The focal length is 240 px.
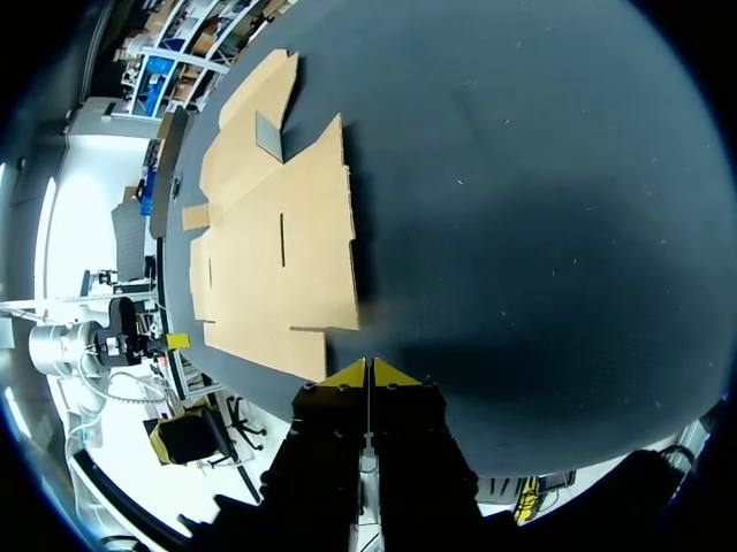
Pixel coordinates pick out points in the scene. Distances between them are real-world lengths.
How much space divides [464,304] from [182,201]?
0.650 meters

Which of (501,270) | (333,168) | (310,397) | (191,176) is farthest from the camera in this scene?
(191,176)

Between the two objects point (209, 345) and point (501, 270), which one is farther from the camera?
point (209, 345)

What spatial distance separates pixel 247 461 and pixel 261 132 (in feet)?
11.890

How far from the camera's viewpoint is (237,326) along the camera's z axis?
242mm

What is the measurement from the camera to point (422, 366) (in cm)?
12.1

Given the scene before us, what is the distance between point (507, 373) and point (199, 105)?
12.727 feet

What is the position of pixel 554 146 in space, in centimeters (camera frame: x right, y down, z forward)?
(8.7, -6.2, 7.8)

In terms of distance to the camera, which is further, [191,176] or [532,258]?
[191,176]

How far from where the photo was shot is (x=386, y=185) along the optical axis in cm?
13.1

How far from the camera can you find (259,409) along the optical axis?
1.741m

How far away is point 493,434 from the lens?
0.097 metres

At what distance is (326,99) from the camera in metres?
0.158

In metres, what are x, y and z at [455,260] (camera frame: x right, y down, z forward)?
(0.040, -0.008, 0.111)

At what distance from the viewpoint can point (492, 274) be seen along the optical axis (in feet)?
0.330

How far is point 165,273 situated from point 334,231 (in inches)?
57.43

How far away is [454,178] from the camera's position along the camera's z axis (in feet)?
0.357

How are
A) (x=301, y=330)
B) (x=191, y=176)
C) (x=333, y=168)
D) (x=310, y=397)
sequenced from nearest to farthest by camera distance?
(x=310, y=397) < (x=333, y=168) < (x=301, y=330) < (x=191, y=176)

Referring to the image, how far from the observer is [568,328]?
80 millimetres

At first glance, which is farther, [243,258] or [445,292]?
[243,258]

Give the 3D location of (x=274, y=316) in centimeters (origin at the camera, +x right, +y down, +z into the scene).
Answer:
(-8.3, 3.4, 19.5)

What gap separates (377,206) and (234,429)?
10.938 feet

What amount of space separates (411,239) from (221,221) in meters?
0.263
